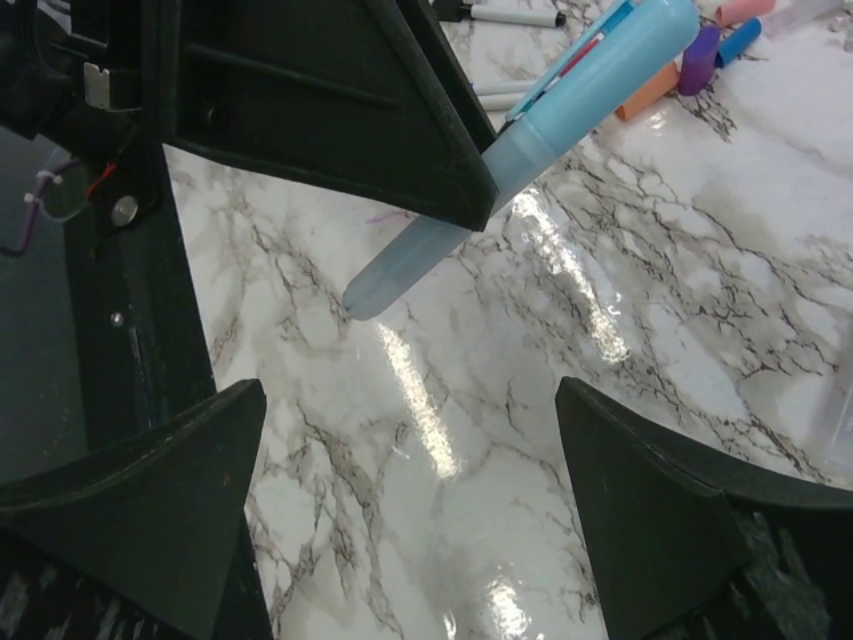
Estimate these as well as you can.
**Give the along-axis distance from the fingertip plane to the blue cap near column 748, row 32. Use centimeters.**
25.1

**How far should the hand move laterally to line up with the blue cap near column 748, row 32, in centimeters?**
right: 19.9

